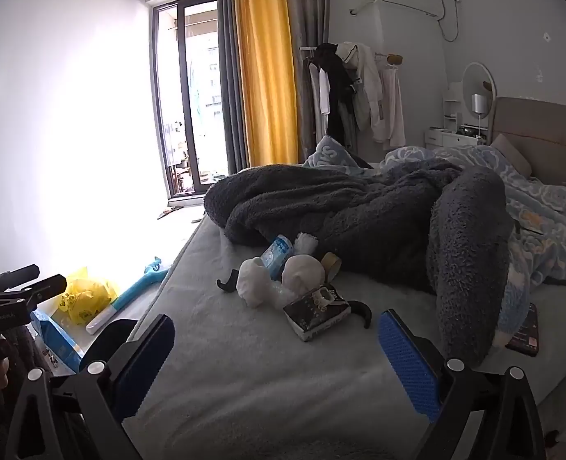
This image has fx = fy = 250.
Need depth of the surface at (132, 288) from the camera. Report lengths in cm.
Around 108 cm.
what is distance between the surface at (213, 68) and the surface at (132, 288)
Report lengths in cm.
Roughly 212 cm in a straight line.
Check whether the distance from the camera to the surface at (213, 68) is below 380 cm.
Yes.
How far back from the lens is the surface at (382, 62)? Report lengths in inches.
It's 69 in away.
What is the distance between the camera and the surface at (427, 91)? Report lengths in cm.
That's 195 cm.
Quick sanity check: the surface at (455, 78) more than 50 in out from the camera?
Yes.
